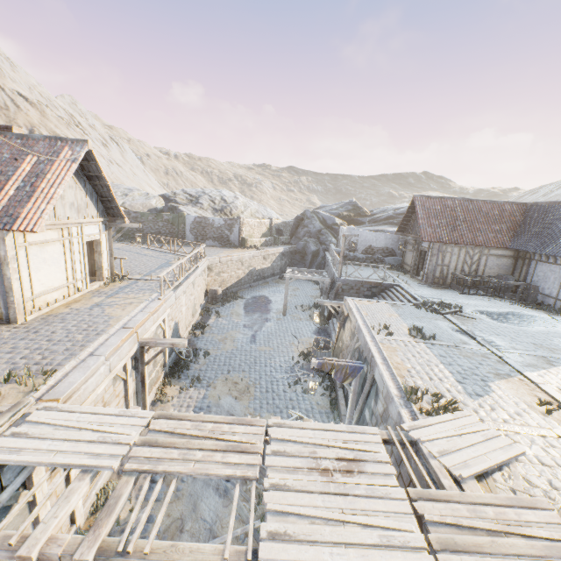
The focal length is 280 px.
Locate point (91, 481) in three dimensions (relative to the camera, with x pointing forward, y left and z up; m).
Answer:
(4.03, 2.71, -2.89)

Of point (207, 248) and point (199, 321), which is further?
point (207, 248)

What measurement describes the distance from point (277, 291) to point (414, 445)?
21.7m

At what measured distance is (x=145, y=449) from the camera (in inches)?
175

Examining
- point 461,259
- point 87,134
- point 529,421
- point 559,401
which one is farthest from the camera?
point 87,134

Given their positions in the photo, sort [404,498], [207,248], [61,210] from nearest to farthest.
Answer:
[404,498], [61,210], [207,248]

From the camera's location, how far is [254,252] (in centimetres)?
2711

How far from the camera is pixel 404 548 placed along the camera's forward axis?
3385mm

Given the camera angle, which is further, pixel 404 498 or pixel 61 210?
pixel 61 210

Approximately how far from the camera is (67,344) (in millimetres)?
7852

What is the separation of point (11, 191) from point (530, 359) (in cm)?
1742

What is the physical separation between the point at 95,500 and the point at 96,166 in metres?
11.1

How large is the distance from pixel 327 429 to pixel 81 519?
20.1 feet

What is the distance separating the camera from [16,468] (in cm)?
445

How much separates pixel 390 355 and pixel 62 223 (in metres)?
12.4

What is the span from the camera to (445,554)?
337 cm

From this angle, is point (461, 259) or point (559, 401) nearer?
point (559, 401)

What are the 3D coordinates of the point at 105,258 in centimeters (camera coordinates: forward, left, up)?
(1373, 856, 109)

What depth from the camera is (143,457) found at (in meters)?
4.31

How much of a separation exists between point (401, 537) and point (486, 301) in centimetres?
1630

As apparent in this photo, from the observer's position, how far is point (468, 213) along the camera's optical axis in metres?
19.6

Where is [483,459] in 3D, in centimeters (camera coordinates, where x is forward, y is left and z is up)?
(489, -354, -313)

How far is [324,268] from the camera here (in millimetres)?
30359
